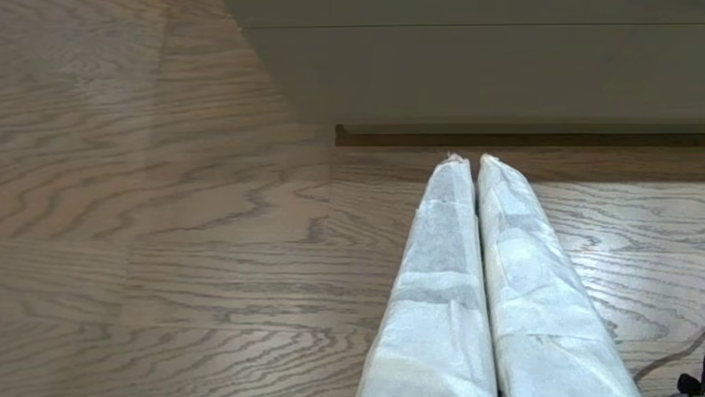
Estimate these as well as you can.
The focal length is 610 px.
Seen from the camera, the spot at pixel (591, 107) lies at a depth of 760 mm.
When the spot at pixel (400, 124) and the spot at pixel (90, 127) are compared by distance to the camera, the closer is the spot at pixel (400, 124).
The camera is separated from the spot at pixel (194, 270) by 950 mm.
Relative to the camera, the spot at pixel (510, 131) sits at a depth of 886 mm.
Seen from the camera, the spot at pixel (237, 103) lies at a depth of 1021 mm.
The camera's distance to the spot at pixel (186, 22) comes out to 1083 mm.
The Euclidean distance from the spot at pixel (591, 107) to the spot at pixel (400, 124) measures 267 mm.
